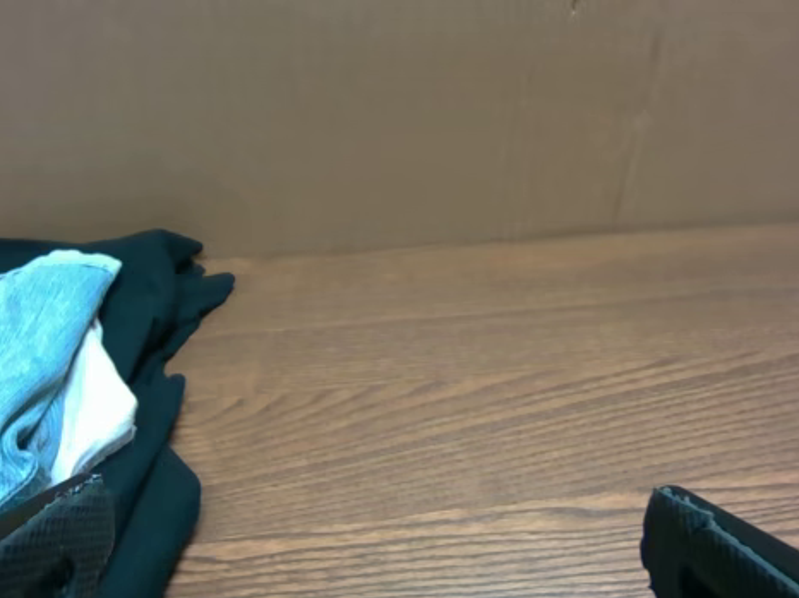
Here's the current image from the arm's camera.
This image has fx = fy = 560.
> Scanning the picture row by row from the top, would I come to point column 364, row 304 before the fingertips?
Yes
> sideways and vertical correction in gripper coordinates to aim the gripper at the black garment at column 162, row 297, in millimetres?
Left 179mm and down 116mm
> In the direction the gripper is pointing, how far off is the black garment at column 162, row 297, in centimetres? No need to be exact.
34cm
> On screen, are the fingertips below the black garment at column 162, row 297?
Yes
